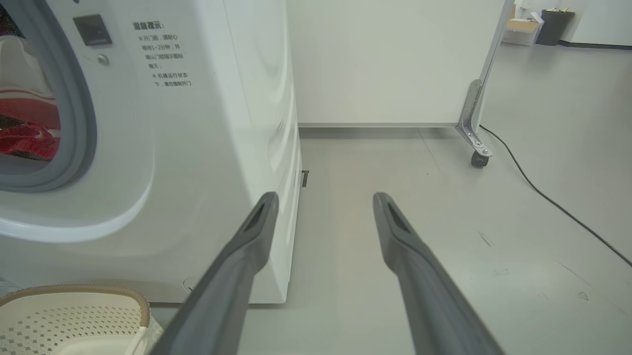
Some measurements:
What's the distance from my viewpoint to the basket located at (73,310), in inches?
Depth: 14.1 inches.

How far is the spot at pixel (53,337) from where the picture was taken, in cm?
36.8 centimeters or so.

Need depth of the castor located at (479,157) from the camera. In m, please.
Looks like 0.703 meters.

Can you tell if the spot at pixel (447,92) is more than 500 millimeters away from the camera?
Yes.

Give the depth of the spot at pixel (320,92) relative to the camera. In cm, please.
It's 75.1 centimeters away.

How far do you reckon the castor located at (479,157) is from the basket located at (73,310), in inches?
The distance is about 38.4 inches.

